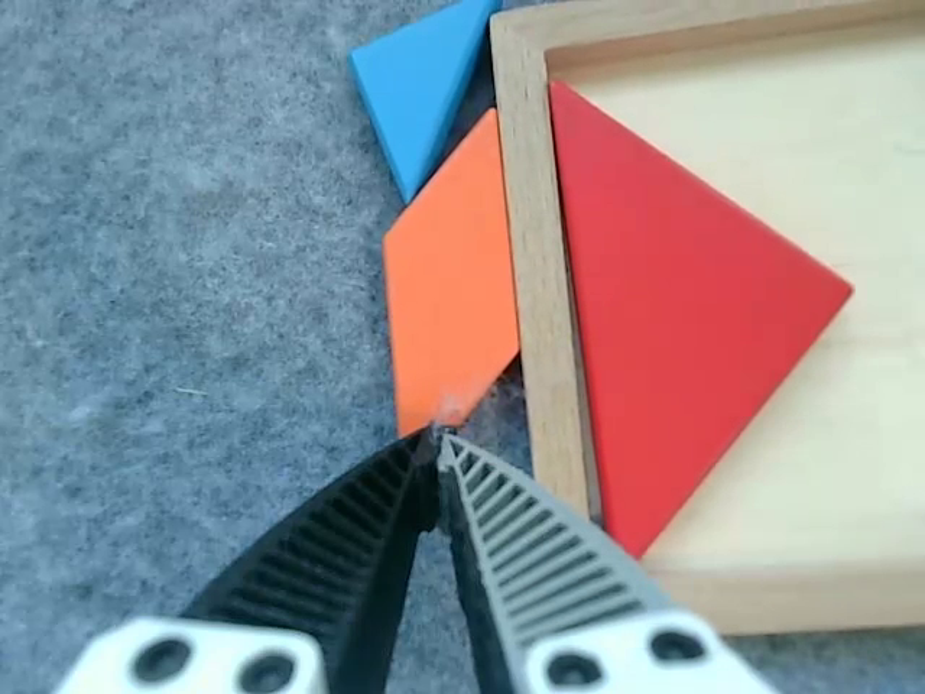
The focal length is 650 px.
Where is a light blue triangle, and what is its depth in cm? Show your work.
Location: (419, 80)
Edge pixels: (348, 56), (461, 104)
Span in pixels = √((461 − 348)² + (104 − 56)²) = 123 px
True span ≈ 2.5 cm
Distance = focal length × true span / span in pixels = 650 × 2.5 / 123 = 13.2 cm
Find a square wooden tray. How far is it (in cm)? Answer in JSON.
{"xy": [538, 275], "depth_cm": 12.3}
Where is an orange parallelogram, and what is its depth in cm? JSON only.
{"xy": [450, 282], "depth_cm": 12.5}
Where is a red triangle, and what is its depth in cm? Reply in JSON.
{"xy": [680, 318], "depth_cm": 11.8}
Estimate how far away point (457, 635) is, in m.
0.127
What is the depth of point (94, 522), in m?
0.137
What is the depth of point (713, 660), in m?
0.067
